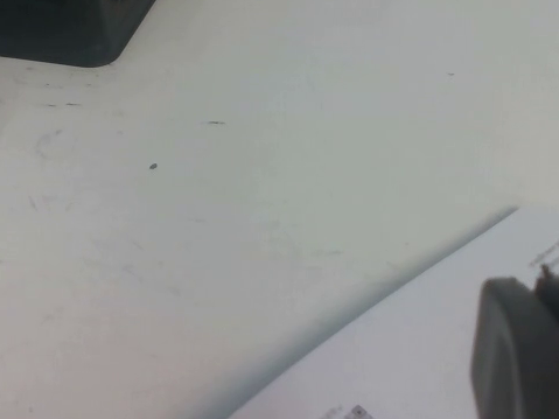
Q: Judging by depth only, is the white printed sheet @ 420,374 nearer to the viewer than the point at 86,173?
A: yep
